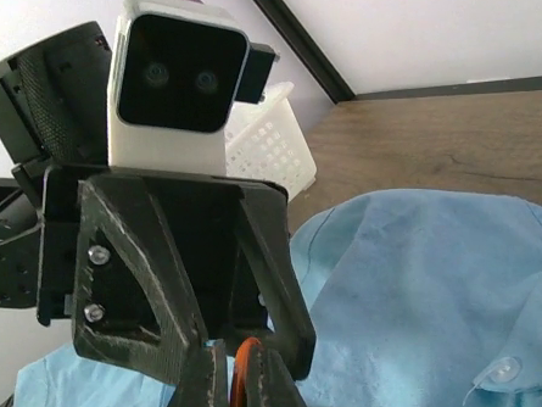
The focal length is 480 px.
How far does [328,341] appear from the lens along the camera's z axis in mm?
284

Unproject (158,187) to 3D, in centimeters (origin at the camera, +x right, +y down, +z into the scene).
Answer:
(-4.0, -0.6, 17.0)

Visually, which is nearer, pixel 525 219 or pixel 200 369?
pixel 200 369

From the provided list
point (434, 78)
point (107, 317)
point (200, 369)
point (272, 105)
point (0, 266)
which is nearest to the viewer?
point (200, 369)

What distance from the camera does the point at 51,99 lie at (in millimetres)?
222

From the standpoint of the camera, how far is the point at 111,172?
6.76 inches

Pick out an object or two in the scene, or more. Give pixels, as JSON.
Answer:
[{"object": "orange-red brooch", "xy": [240, 401]}]

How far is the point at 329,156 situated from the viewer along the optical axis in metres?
0.590

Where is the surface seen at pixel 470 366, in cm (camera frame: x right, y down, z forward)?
(9.8, 8.0, 23.6)

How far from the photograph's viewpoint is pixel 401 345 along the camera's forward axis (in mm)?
260

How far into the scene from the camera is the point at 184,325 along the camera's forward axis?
11.7 centimetres

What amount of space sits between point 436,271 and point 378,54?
433 millimetres

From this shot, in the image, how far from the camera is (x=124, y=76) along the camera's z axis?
0.164 m

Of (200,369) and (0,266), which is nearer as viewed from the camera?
(200,369)

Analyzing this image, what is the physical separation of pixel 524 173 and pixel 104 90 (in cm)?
26.0

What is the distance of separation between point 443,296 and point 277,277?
158mm

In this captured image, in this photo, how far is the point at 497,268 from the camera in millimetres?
265

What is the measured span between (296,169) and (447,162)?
7.47 inches
